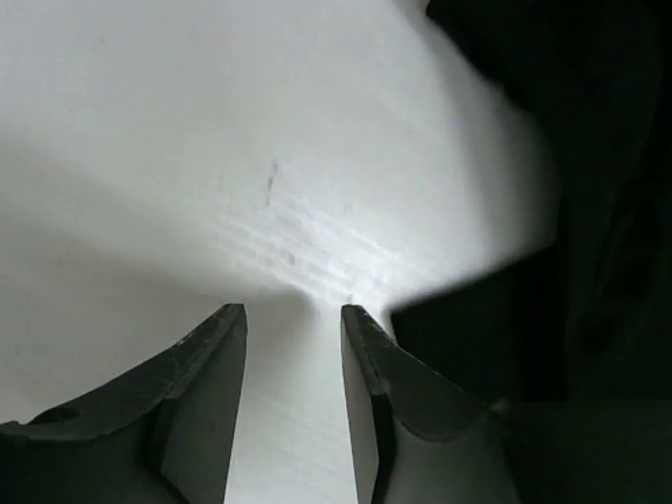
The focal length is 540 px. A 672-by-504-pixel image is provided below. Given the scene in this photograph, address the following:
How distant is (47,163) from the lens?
13.7 cm

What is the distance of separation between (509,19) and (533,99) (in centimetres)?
2.3

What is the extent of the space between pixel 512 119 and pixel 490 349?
8.2cm

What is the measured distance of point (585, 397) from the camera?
0.193 metres

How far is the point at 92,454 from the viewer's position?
51 mm

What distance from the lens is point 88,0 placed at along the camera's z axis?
0.139 meters

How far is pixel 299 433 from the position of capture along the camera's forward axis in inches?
6.65

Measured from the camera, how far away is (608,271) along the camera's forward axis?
0.194 metres

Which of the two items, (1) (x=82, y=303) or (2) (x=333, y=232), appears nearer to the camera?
(1) (x=82, y=303)

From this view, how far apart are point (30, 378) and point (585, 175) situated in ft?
0.553

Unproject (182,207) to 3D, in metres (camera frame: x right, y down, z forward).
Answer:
(-0.044, -0.013, 0.151)

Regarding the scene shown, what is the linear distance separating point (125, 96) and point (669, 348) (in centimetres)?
21.3

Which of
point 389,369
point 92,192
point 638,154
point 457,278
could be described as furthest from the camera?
point 457,278

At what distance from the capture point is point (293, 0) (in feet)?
0.523

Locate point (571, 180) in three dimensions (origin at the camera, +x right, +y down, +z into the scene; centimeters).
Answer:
(7.0, -2.1, 16.2)

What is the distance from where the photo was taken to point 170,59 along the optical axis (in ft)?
0.483

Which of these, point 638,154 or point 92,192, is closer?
point 92,192

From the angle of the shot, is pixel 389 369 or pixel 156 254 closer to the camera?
pixel 389 369

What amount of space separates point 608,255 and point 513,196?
0.037 m

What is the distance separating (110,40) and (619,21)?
14.1cm

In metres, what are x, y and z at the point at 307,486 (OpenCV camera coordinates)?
(-0.009, 0.076, 0.171)

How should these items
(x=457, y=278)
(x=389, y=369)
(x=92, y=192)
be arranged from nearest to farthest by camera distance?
(x=389, y=369) → (x=92, y=192) → (x=457, y=278)

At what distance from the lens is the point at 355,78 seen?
169mm
